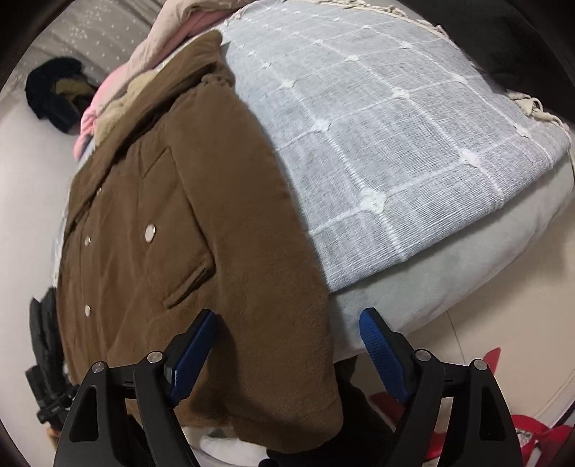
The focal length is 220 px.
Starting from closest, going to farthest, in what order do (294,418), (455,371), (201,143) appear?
1. (455,371)
2. (294,418)
3. (201,143)

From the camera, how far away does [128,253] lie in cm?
16.7

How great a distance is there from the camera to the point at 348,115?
131 millimetres

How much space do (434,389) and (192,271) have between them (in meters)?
0.134

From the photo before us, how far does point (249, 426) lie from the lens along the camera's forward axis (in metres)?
0.090

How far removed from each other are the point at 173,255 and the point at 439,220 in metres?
0.160

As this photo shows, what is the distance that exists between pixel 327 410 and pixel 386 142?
15.4 cm

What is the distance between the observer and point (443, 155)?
9.9cm

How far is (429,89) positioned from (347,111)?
0.245 feet

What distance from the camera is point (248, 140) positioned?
132 millimetres

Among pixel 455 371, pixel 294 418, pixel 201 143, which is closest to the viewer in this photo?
pixel 455 371

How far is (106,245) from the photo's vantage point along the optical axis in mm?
196

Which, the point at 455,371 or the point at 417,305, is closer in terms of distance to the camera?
the point at 455,371

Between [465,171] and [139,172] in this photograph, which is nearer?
[465,171]

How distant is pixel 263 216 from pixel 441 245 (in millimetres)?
98

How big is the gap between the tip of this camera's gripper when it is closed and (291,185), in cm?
7.8

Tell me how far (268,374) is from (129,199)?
21.7 centimetres

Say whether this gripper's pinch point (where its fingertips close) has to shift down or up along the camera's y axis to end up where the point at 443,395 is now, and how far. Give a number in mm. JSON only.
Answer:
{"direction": "down", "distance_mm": 18}

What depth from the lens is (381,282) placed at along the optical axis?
107 mm

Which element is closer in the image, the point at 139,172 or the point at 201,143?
the point at 201,143

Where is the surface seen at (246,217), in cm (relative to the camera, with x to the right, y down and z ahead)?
(-2.3, -1.9, 12.1)

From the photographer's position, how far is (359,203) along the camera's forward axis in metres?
0.114

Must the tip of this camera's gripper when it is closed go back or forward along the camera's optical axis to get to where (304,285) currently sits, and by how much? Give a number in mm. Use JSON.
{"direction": "back", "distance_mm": 25}

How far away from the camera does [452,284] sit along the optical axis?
0.326 feet

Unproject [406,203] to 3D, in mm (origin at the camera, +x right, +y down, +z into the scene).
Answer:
(63, -25, 103)

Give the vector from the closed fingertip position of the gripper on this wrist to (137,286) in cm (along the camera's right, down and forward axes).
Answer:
(-12.4, -0.8, 2.0)

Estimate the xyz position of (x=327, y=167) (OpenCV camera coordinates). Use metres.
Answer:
(0.024, -0.052, 0.127)
